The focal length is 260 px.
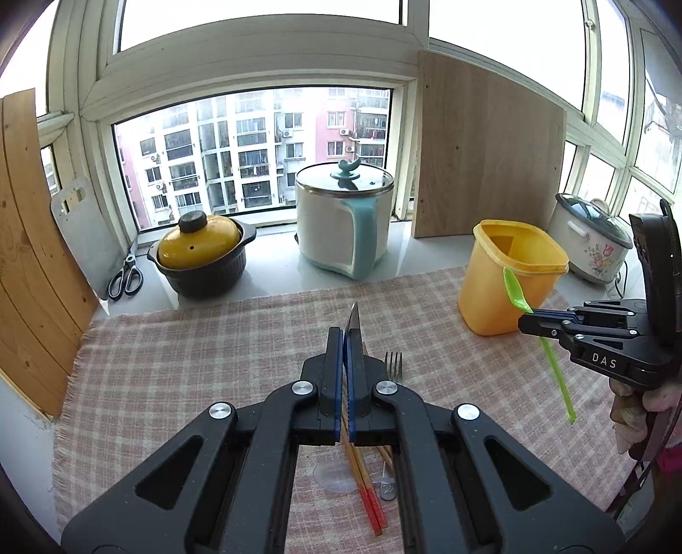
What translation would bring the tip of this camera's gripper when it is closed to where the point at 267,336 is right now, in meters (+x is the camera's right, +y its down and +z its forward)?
(-0.103, 0.058, 0.212)

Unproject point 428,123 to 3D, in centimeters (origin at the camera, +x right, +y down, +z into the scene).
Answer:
(17.1, -28.8, 44.5)

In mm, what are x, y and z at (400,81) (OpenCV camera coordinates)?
(121, -392, 438)

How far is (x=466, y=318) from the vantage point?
365 mm

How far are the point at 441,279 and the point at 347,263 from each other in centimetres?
17.4

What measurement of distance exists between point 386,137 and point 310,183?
283mm

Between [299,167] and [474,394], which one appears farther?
[299,167]

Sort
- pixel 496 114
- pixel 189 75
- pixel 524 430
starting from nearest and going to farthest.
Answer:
pixel 524 430
pixel 189 75
pixel 496 114

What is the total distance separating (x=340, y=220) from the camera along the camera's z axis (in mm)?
386

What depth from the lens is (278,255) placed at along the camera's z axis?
498 mm

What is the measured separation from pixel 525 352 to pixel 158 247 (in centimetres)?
62.3

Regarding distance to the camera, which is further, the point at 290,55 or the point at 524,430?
the point at 290,55

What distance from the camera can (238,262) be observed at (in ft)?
1.315

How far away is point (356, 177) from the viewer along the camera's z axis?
42.0 cm

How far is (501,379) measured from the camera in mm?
287

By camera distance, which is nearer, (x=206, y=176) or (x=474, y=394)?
(x=474, y=394)

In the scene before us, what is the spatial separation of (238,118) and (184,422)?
0.548 metres

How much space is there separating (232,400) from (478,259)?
1.181 ft

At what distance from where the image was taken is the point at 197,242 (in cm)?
35.4

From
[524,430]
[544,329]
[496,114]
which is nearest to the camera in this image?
[544,329]

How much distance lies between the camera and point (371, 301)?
40.4 cm

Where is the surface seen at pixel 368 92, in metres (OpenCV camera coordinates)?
(0.059, -0.389, 0.483)

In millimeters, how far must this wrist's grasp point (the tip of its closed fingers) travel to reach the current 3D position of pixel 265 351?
229

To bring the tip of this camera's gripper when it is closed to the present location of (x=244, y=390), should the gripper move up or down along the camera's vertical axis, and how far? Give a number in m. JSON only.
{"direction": "down", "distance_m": 0.112}

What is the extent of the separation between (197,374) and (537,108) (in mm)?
933

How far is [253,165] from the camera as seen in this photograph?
1.743ft

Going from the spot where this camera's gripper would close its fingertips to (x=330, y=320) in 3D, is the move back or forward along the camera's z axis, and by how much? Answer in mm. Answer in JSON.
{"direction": "forward", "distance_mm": 242}
